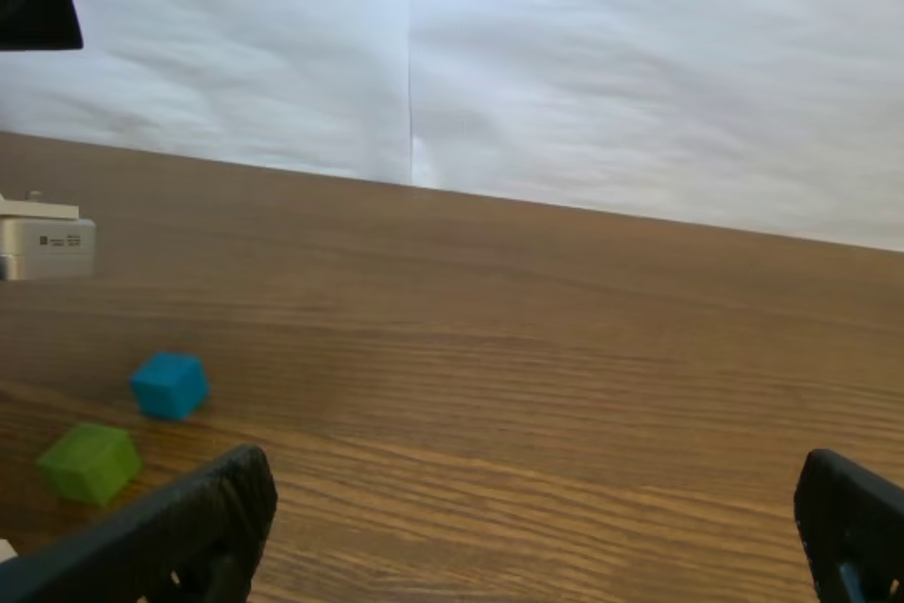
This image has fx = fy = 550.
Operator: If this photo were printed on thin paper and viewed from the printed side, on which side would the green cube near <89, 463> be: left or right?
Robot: Left.
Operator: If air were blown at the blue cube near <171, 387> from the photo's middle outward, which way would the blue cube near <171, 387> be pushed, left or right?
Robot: Left.
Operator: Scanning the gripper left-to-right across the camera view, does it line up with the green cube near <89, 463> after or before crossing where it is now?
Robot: Before.
